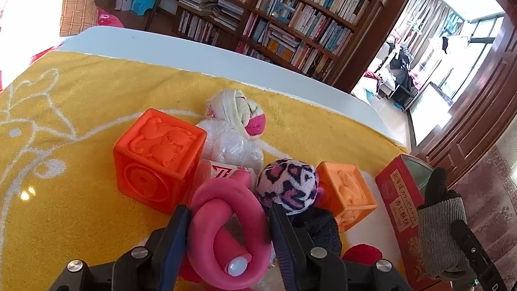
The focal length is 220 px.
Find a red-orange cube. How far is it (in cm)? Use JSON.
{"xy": [157, 158], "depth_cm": 14.3}
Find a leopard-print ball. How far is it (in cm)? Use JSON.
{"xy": [288, 187], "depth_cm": 13.7}
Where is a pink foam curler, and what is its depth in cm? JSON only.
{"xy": [226, 245], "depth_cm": 10.6}
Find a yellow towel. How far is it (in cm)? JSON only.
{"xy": [44, 187], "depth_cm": 13.9}
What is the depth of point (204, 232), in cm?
10.3
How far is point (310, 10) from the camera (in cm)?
122.5
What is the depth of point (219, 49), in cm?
45.5
